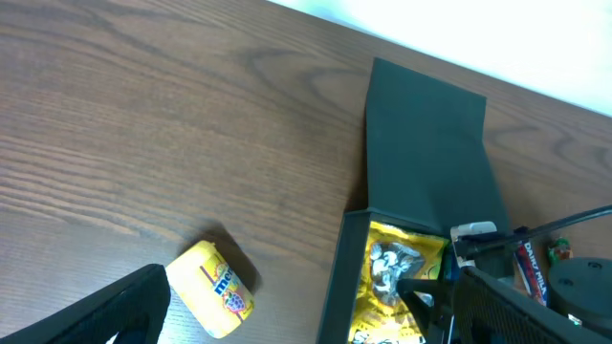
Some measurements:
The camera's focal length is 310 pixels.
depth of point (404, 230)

386 mm.

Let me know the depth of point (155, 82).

392 mm.

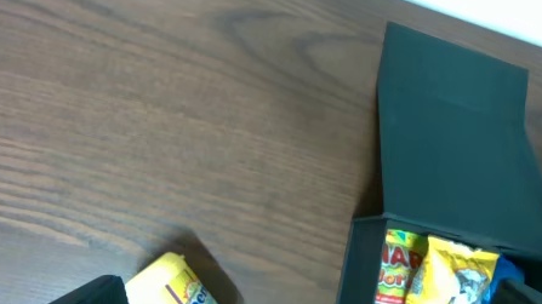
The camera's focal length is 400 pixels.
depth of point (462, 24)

484 mm.

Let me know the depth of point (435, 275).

358 mm.

